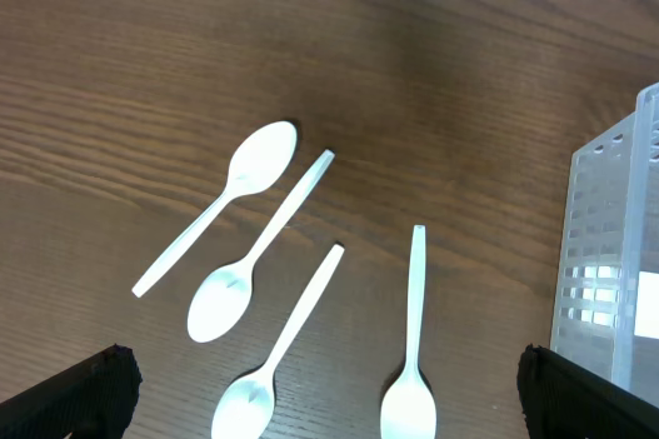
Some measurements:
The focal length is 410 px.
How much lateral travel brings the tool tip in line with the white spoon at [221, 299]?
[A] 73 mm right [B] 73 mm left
B
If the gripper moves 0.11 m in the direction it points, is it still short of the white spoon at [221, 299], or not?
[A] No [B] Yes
B
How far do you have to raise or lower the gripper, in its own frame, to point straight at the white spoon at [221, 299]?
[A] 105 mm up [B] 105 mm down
B
